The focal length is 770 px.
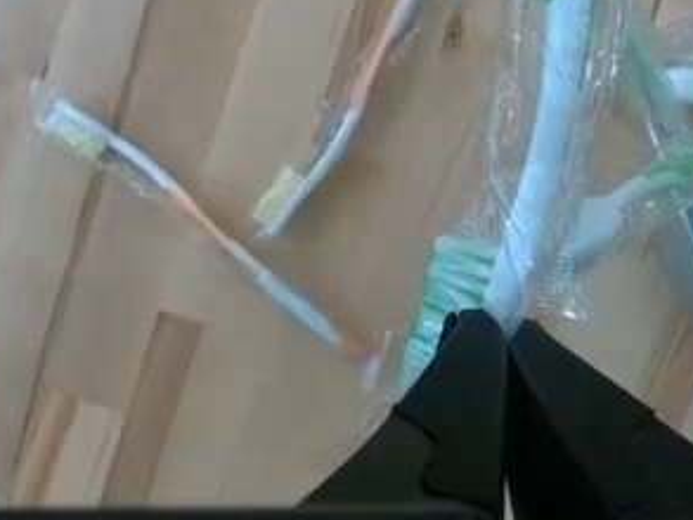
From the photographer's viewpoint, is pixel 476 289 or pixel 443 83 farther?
pixel 443 83

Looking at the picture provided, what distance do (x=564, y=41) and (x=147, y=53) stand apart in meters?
0.296

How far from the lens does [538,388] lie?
0.082 metres

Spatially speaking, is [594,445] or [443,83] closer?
[594,445]

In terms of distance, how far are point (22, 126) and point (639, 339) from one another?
0.304m

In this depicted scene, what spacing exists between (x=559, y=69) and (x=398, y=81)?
247 mm

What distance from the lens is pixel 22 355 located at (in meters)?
0.384

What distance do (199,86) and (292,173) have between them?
0.200 ft

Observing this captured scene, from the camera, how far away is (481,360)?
0.089m

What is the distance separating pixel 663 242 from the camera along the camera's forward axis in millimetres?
329

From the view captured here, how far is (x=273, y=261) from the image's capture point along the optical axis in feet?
1.180

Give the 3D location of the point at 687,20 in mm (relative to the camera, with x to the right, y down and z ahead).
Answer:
(152, -107, 321)

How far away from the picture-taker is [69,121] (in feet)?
1.219

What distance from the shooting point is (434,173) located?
1.132 ft

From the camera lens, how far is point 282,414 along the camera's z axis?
1.193 feet

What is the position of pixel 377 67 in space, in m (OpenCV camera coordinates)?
(0.014, -0.087, 0.342)

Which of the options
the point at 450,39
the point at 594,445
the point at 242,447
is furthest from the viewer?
the point at 242,447
